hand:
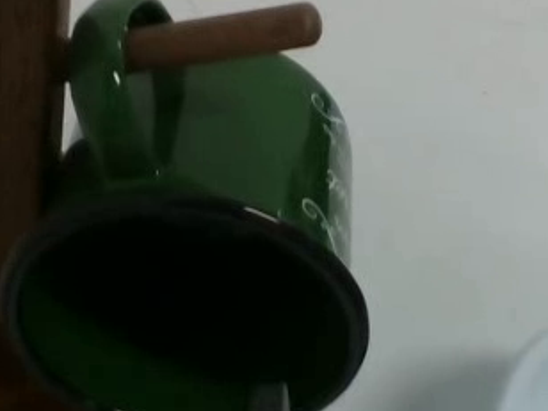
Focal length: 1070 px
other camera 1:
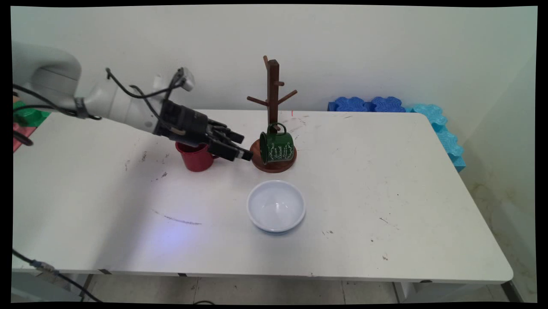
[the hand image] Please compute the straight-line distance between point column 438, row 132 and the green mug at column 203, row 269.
approx. 188 millimetres

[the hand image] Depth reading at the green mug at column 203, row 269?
approx. 319 millimetres

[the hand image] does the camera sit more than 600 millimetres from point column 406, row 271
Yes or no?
no

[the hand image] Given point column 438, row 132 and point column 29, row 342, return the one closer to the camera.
point column 29, row 342

